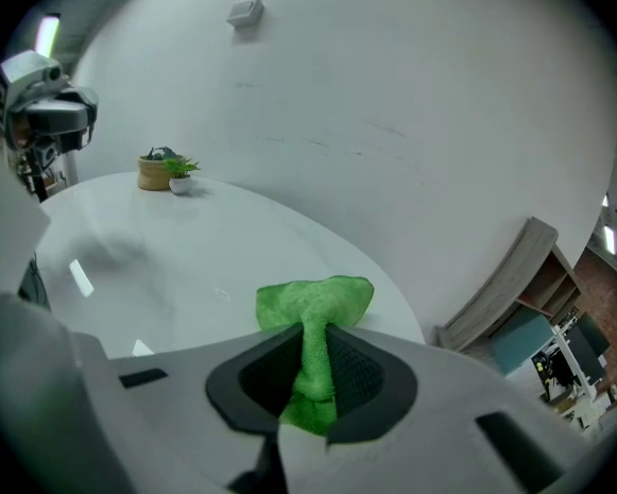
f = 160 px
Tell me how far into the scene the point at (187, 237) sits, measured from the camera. about 23.3 centimeters
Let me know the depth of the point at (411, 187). about 37.4 centimeters
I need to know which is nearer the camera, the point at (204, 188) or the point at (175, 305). the point at (175, 305)
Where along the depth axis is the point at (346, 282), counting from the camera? about 13.7 centimeters
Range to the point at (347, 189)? about 42.3 centimeters
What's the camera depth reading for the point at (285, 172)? about 44.0 centimeters
